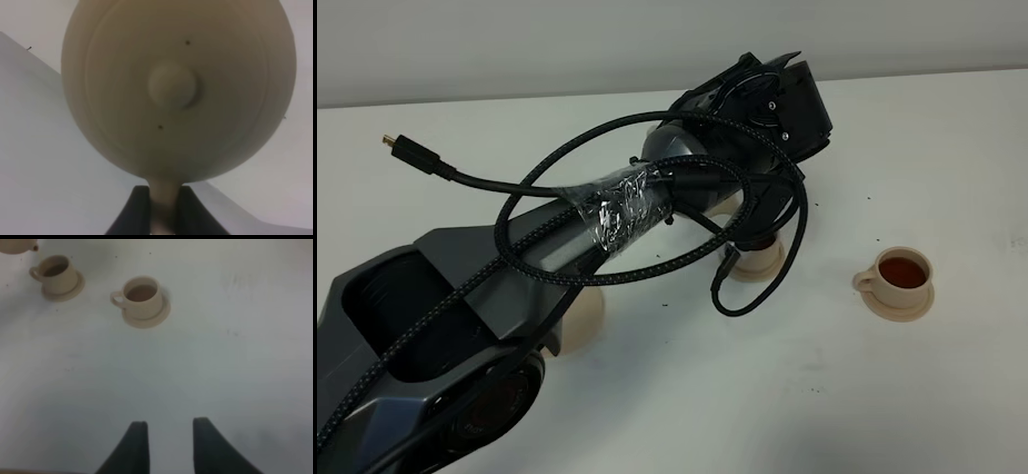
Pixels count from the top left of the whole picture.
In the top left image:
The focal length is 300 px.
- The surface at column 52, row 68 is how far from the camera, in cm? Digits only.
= 31.5
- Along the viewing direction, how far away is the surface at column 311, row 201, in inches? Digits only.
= 14.6
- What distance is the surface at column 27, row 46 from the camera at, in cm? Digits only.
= 29.6
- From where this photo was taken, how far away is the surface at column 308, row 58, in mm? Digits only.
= 221
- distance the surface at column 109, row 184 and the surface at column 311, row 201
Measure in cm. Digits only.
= 25.2
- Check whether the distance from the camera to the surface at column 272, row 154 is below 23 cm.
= no
